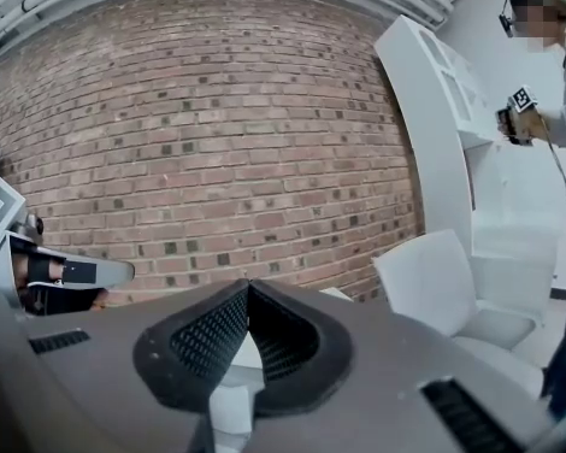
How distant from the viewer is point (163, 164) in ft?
1.716

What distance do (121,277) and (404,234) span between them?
3.489 ft

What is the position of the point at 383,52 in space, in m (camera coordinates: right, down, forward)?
(0.621, -0.914, 0.700)

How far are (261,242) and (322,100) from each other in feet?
2.177

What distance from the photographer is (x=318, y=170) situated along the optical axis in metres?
0.705

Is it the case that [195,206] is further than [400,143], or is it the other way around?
[400,143]

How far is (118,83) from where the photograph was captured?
0.414 metres

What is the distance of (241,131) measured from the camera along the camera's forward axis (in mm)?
600

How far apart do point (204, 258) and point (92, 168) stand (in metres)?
0.563

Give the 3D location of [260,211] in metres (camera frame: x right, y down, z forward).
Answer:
(-0.078, -0.053, 0.645)

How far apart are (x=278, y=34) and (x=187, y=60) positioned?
49.2 centimetres

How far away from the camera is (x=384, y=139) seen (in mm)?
816

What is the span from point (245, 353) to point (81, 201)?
2.479ft

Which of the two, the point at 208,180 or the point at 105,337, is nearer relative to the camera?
the point at 105,337

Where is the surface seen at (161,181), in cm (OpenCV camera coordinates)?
(-41.6, -14.7, 52.8)

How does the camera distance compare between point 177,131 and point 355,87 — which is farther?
point 355,87

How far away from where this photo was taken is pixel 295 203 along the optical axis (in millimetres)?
683

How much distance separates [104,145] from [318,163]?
0.857 m

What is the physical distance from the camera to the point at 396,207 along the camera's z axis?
85.1 cm

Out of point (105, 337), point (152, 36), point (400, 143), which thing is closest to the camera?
point (105, 337)

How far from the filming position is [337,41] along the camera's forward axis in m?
0.721

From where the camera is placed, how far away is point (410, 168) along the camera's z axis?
2.885 ft

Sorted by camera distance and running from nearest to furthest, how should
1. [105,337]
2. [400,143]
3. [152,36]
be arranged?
[105,337] < [152,36] < [400,143]
